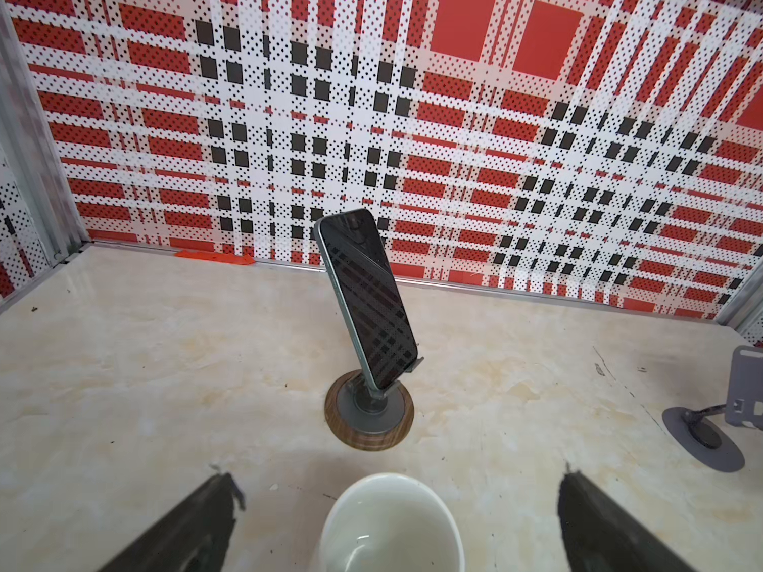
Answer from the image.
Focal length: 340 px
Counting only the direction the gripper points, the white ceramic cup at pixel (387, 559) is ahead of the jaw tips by 3.1 inches.
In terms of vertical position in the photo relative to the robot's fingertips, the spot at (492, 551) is further down.
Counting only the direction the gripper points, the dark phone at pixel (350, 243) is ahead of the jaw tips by 8.6 inches.
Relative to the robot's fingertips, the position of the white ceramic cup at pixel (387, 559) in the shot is lower.
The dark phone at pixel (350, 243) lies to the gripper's left.
